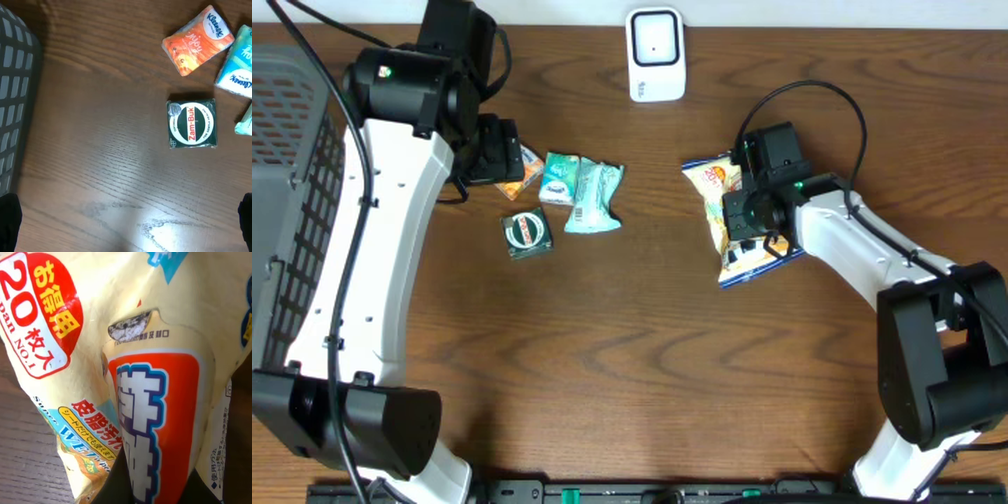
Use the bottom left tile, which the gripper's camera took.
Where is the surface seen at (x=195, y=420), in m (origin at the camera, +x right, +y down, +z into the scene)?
(0.018, 0.011, 0.058)

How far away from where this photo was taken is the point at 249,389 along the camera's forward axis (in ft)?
0.369

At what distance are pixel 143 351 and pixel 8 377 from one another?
3.92 inches

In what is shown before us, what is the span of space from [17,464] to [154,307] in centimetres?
12.1

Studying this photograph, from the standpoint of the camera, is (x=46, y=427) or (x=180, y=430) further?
(x=46, y=427)

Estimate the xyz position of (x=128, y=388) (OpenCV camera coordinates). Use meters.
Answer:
(0.001, 0.003, 0.062)

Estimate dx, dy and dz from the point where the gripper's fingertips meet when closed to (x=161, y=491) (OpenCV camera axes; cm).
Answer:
(0.2, -0.4, -3.5)

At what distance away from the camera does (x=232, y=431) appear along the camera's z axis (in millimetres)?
115

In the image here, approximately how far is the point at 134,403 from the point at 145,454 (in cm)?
1.4

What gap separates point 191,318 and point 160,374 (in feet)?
0.056

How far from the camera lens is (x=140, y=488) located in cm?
6.2

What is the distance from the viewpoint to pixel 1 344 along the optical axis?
0.129 metres

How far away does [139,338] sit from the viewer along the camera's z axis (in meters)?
0.060

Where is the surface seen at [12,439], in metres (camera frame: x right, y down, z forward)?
(-0.064, 0.035, 0.133)

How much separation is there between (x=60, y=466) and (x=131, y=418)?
0.286 ft

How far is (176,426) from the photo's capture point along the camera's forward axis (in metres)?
0.057

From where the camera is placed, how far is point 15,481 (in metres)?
0.134

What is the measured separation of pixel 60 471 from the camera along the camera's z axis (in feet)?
0.428

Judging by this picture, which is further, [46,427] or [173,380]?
[46,427]

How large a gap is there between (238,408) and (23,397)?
0.116 metres

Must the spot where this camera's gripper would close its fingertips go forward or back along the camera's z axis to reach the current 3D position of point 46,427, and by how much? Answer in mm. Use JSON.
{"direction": "forward", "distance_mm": 35}

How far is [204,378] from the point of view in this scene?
2.22 inches

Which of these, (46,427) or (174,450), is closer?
(174,450)

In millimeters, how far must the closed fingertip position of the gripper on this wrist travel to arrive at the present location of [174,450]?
40
